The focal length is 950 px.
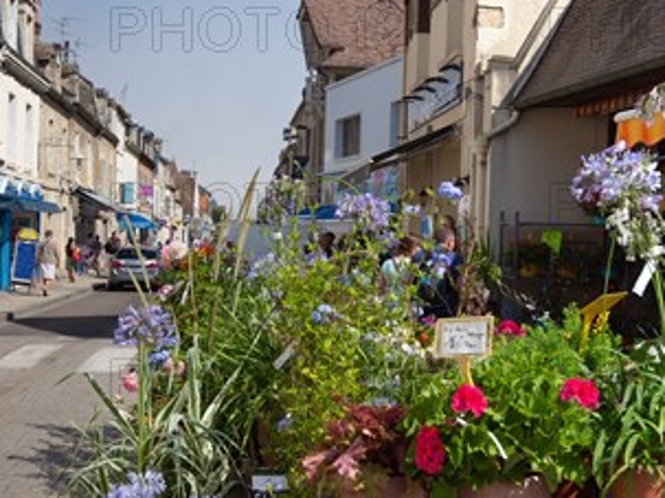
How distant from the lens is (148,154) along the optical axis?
232 ft

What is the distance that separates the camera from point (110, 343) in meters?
14.3

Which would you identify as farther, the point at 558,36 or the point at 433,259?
the point at 558,36

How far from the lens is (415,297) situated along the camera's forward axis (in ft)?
12.9

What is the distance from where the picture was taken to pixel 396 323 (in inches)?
138

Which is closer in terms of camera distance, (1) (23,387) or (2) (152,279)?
(2) (152,279)

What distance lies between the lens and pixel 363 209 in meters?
4.22

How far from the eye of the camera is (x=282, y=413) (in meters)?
3.78

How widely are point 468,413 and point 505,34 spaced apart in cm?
1198

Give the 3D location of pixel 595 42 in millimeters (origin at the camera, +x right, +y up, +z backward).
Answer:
(3040, 2379, -11003)

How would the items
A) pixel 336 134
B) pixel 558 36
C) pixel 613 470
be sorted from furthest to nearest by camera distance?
pixel 336 134
pixel 558 36
pixel 613 470

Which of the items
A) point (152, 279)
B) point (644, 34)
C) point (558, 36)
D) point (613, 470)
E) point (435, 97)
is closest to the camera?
point (613, 470)

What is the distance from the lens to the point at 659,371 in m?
2.97

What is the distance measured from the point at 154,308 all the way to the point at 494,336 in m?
2.02

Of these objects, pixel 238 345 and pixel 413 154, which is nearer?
pixel 238 345

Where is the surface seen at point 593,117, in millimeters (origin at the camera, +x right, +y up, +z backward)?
(3547, 1785, -12927)

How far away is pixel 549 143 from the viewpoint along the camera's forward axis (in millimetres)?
13160

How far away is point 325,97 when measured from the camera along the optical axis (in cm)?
3419

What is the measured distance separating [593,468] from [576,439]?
0.09 meters

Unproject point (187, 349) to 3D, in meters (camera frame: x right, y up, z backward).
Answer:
(-0.68, -0.48, -4.46)

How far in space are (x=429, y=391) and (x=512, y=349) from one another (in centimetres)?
44

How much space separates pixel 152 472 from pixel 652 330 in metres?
2.18

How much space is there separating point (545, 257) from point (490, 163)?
82.7 inches
